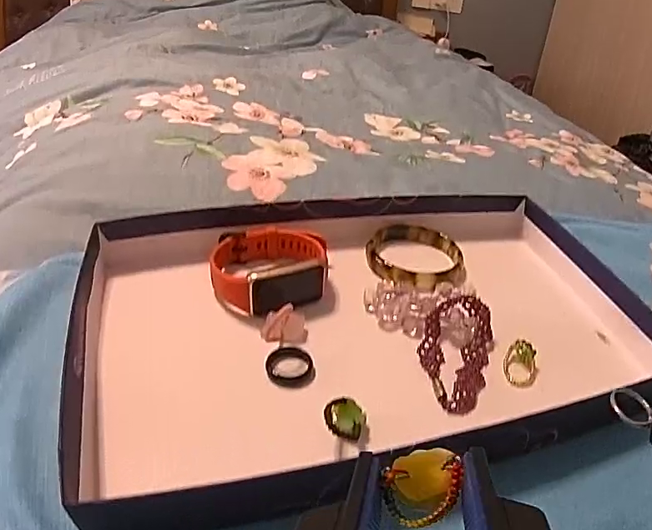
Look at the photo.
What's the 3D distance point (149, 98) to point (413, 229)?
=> 54.2 cm.
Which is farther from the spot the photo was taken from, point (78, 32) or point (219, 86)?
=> Point (78, 32).
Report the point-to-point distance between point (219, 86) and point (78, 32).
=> 92.7 cm.
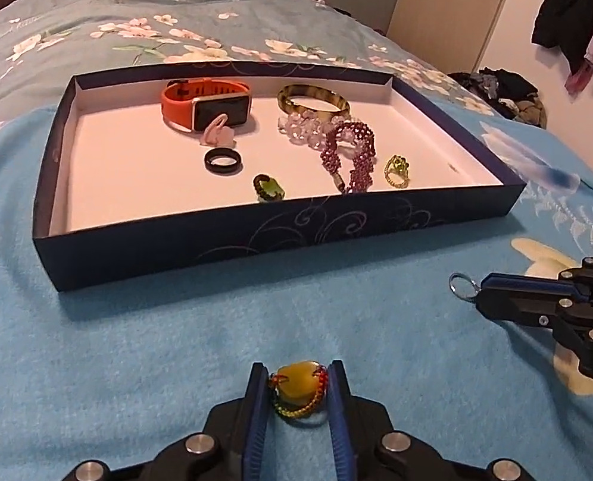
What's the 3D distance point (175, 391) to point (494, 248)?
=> 20.6 cm.
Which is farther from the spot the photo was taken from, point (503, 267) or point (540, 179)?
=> Point (540, 179).
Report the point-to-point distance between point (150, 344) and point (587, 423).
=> 22.1 cm.
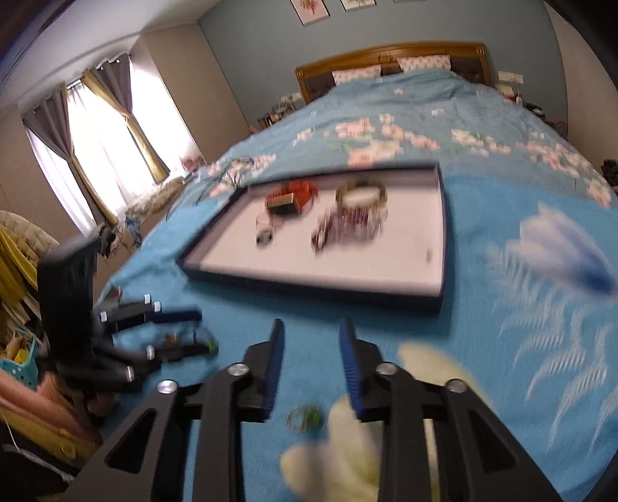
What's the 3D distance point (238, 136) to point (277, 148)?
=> 199.2 cm.
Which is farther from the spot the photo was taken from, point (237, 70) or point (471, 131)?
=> Point (237, 70).
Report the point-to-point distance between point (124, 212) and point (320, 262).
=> 248.4 cm.
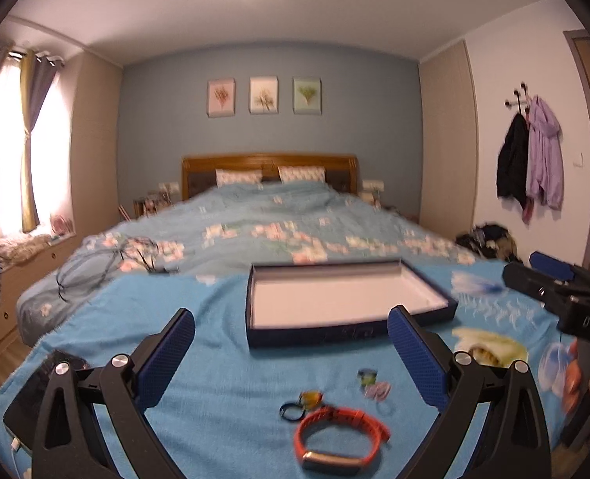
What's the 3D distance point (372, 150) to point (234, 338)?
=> 253.8 cm.
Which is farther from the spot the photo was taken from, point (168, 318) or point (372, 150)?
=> Point (372, 150).
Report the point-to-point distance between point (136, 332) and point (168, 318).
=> 5.6 cm.
